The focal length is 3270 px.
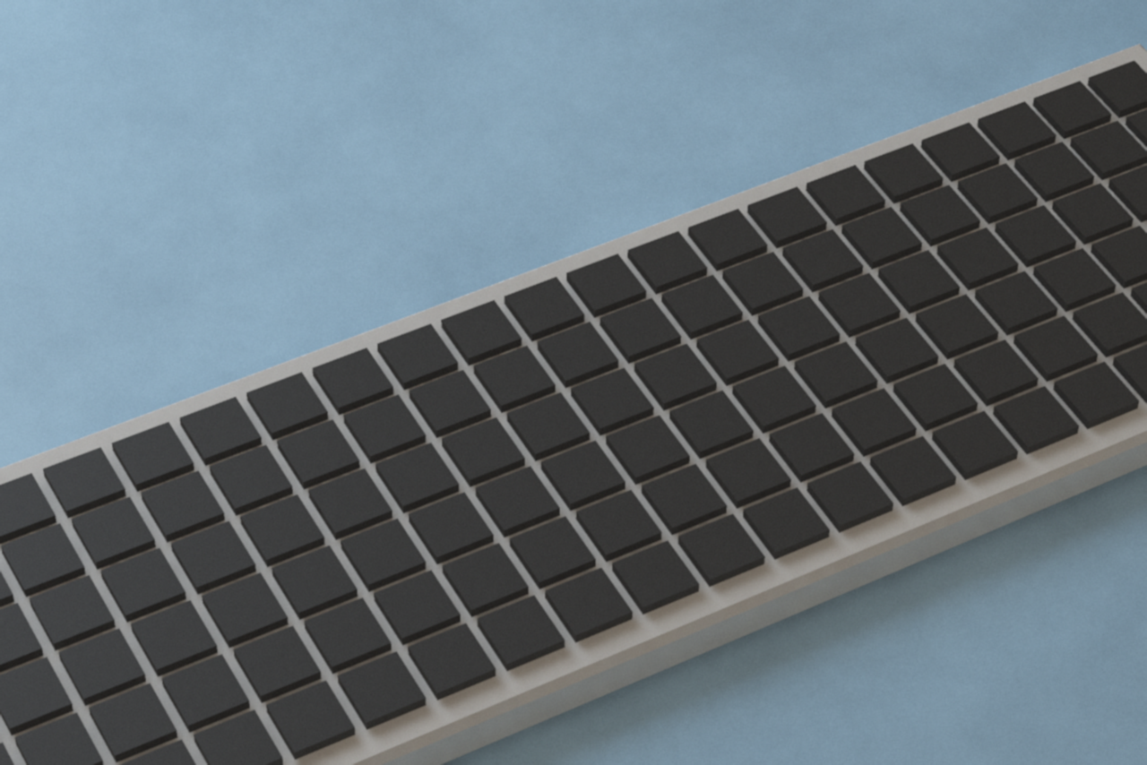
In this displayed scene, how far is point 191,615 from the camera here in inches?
31.71

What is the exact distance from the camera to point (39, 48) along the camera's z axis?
0.971m

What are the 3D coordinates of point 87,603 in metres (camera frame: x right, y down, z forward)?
(-0.120, 0.054, 0.808)

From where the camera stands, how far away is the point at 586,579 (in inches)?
32.09

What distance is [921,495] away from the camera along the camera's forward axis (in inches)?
32.97

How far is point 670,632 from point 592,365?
8.9 centimetres

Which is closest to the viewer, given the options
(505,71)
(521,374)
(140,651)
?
(140,651)

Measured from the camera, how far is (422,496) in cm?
83.3

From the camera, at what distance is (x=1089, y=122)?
3.054 feet

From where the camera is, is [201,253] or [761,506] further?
[201,253]

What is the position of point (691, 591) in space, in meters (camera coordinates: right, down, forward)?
(0.029, 0.052, 0.815)

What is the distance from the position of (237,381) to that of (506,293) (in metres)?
0.078

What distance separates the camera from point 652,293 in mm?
887

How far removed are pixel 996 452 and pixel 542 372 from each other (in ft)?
0.395

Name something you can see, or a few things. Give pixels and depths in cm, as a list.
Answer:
- keyboard [596,457]: 84.2 cm

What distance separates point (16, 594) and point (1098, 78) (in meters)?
0.347

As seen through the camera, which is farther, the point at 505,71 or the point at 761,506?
the point at 505,71

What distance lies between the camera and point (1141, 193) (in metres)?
0.912
